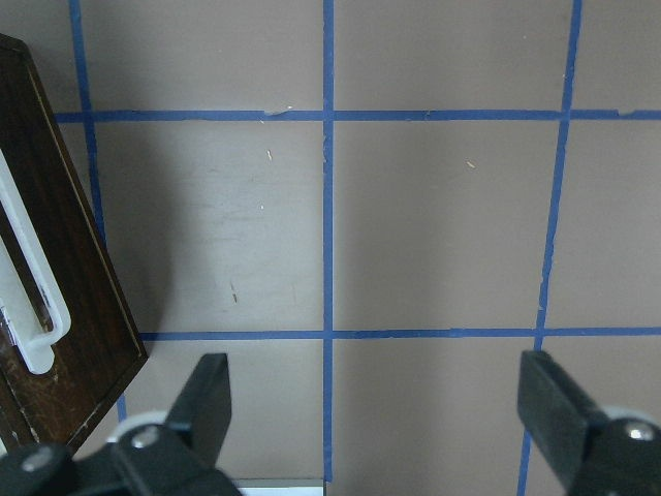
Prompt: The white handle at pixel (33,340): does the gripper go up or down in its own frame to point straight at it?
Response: down

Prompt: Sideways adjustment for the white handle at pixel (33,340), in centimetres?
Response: 24.2 cm to the left

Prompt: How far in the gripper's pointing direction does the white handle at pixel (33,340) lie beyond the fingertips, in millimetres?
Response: 182 mm

